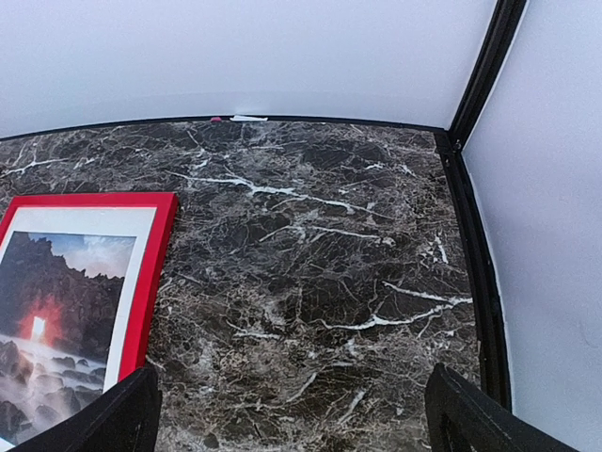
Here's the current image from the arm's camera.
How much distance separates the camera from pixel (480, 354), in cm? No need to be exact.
The camera is 31 cm from pixel (480, 354).

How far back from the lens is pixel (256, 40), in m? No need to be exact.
0.42 m or so.

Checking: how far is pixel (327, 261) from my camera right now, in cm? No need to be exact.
Approximately 38 cm.

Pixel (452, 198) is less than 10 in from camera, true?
no

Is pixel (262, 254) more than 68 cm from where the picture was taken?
no

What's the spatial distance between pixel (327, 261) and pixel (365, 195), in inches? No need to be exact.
Roughly 4 in in a straight line.

